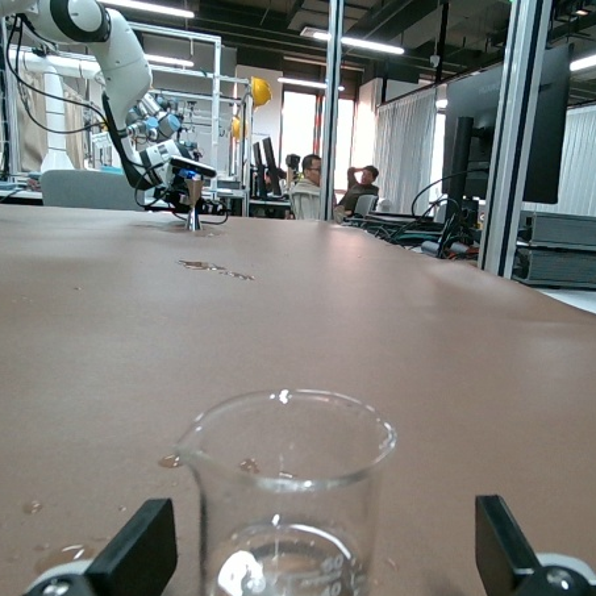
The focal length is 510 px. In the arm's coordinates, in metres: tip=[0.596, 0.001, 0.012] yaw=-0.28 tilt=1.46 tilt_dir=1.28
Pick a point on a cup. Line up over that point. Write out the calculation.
Cup: pixel (286, 463)
Where the gripper would land: (322, 553)
Error right in the picture ≈ -0.019 m
Error up in the picture ≈ 0.059 m
Picture right, in the arm's axes = (cos(yaw), sin(yaw)) = (cos(-0.28), sin(-0.28)) = (0.961, -0.276)
Picture up, in the arm's axes = (-sin(yaw), cos(yaw)) = (0.276, 0.961)
Move = error right * picture right + error up * picture up = -0.019 * (0.961, -0.276) + 0.059 * (0.276, 0.961) = (-0.002, 0.062) m
Goal = tip + move = (0.596, 0.001) + (-0.002, 0.062) = (0.594, 0.063) m
Length of the move = sqrt((-0.002)^2 + 0.062^2) = 0.062 m
Lined up already (within 0.02 m)? 0.062 >= 0.02, so no
